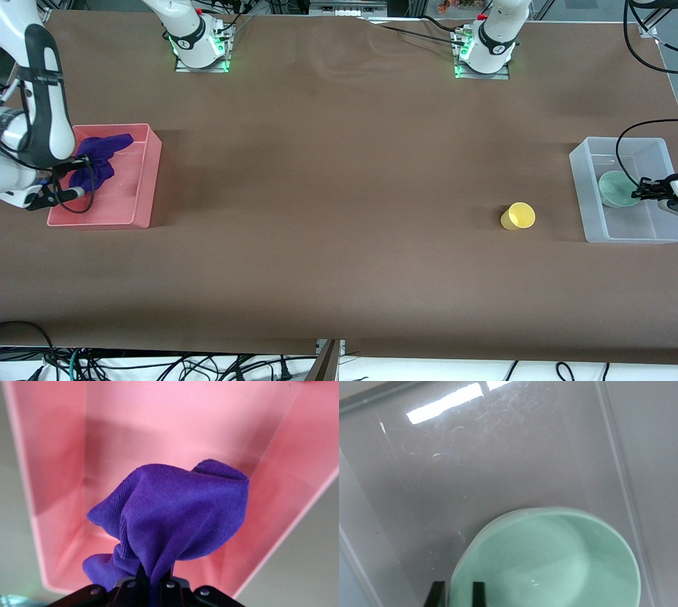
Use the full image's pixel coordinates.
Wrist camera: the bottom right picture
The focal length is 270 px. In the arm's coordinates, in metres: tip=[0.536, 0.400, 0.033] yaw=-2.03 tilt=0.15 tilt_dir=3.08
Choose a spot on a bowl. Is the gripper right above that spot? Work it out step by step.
Bowl: pixel (555, 576)
Where the gripper would land: (458, 595)
Gap right in the image: about 0.073 m
Gap up in the image: about -0.007 m (measured parallel to the ground, though from here the point appears above the landing spot)
Image right, in the arm's axes = (cos(yaw), sin(yaw)) = (cos(-2.03), sin(-2.03)) = (-0.443, -0.896)
Image up, in the arm's axes = (-sin(yaw), cos(yaw)) = (0.896, -0.443)
Move = gap right * image right + gap up * image up = 0.073 * (-0.443, -0.896) + (-0.007) * (0.896, -0.443) = (-0.039, -0.062) m
Goal = tip + move = (0.536, 0.400) + (-0.039, -0.062) = (0.497, 0.338) m
Distance to move = sqrt((-0.039)^2 + (-0.062)^2) = 0.073 m
Lined up (within 0.02 m)? 0.073 >= 0.02, so no
